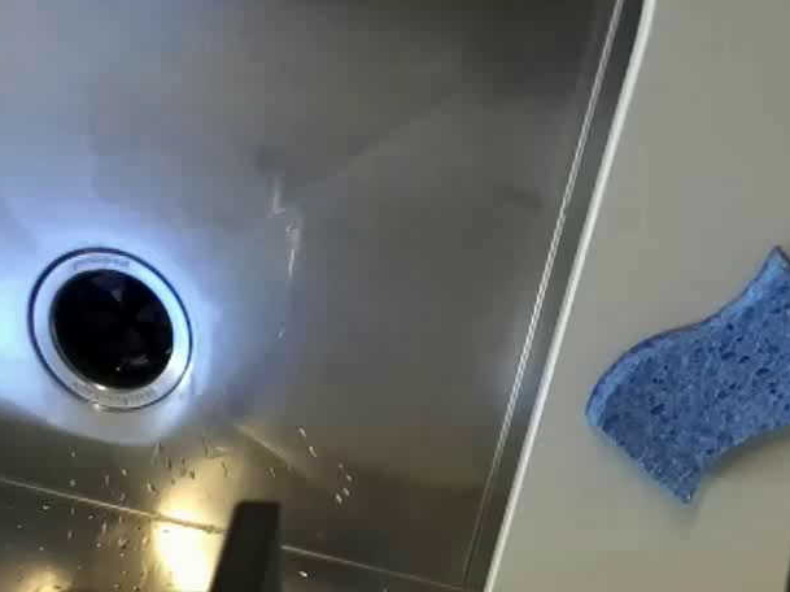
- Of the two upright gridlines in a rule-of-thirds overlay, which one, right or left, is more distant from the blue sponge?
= left
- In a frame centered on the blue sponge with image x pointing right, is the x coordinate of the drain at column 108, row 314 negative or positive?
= negative
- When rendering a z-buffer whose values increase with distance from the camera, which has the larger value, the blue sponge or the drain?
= the drain
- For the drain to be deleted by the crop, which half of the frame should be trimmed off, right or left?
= left
